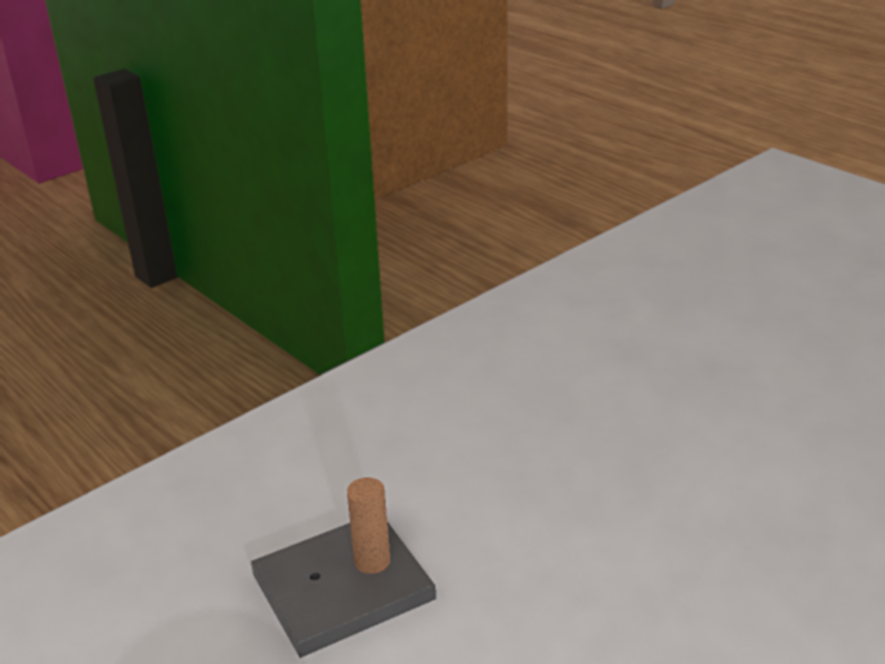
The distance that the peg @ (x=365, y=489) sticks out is 1.9 in.
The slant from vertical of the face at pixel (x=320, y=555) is 90°.
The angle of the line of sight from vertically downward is 57°.
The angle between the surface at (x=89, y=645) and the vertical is 90°.
